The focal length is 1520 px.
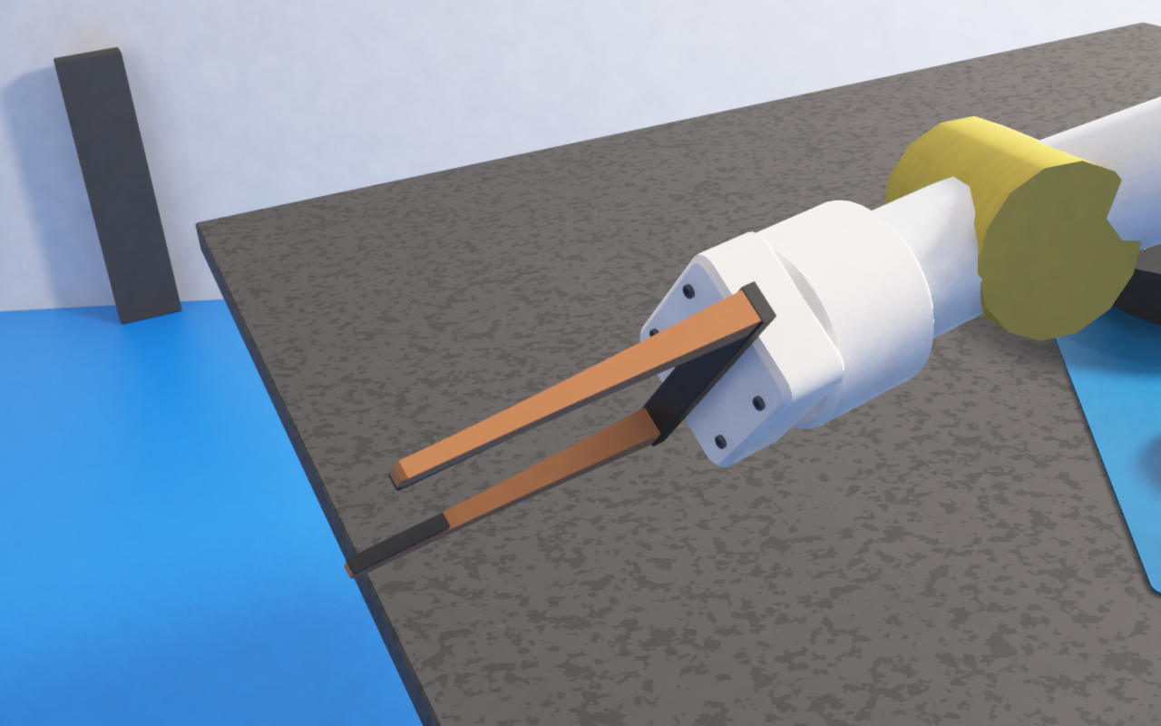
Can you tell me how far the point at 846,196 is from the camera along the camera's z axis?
1.25 metres

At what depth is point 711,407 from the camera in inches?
20.24

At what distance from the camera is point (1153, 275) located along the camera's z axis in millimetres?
918

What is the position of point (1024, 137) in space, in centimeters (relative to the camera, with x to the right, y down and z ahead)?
(16.3, -8.3, 55.8)

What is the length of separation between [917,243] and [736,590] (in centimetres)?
26.5

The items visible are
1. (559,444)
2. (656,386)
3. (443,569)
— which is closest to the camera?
(443,569)

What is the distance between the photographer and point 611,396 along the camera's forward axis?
0.95 metres

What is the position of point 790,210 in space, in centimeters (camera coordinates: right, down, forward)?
(17.0, -12.3, 123.5)

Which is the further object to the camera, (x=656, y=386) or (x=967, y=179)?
(x=656, y=386)

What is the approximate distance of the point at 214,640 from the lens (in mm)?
2399

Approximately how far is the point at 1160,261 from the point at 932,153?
53.4 cm

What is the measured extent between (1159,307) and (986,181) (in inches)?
17.96

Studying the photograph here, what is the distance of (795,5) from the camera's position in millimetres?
3336

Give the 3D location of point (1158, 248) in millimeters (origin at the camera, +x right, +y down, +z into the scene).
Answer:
(402, -80, 1059)

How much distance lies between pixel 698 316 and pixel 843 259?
7.1 centimetres

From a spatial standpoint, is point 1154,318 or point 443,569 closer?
point 443,569

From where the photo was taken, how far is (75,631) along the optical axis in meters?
2.47

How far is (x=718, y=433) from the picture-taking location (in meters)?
0.52

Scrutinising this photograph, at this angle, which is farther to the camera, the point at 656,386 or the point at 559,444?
the point at 656,386

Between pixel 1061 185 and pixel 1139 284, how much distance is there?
0.44 metres

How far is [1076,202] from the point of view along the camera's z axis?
53.2 centimetres

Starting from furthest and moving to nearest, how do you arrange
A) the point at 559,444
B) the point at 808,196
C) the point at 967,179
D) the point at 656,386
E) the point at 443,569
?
the point at 808,196 > the point at 656,386 > the point at 559,444 > the point at 443,569 > the point at 967,179

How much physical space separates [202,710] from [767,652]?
5.619ft
